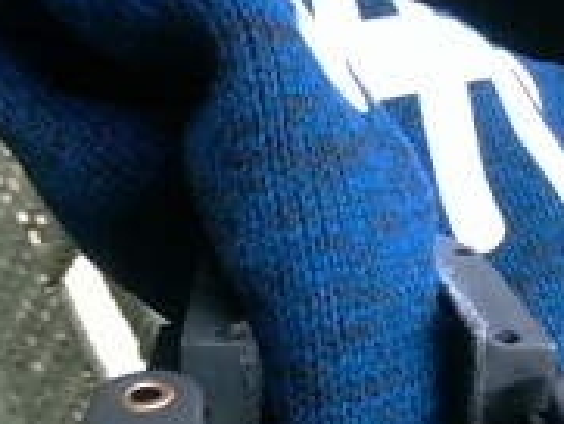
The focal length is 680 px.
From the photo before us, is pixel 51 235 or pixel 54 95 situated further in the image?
pixel 51 235

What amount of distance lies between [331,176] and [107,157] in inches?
1.39

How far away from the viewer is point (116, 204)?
0.099 metres

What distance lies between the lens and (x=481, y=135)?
14.8 centimetres

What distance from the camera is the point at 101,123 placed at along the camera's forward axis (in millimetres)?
98

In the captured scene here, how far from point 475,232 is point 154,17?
2.93 inches

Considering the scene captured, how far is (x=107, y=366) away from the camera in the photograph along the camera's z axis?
0.829 ft

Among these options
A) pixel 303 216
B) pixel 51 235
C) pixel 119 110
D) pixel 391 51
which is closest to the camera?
pixel 303 216

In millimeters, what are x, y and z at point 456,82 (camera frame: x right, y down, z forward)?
(39, -29, 153)

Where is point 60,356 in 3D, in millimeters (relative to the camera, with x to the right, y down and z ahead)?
(-91, 59, 273)

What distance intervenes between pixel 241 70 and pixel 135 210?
30 millimetres

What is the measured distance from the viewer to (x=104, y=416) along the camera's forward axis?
65 mm

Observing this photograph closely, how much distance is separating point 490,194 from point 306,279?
0.242 feet

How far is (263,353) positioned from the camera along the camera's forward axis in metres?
0.078

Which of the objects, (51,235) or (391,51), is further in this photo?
(51,235)

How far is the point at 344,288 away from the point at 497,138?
0.090 metres

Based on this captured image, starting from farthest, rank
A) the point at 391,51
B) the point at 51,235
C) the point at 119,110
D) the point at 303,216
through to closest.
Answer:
the point at 51,235 > the point at 391,51 > the point at 119,110 > the point at 303,216

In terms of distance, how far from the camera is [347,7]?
13.6 centimetres

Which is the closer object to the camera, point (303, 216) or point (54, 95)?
point (303, 216)

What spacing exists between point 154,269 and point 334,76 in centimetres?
4.4

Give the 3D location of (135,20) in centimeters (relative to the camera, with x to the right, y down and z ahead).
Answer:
(-1.9, -2.4, 8.7)

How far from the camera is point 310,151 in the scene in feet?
0.263

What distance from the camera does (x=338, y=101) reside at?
8.5cm
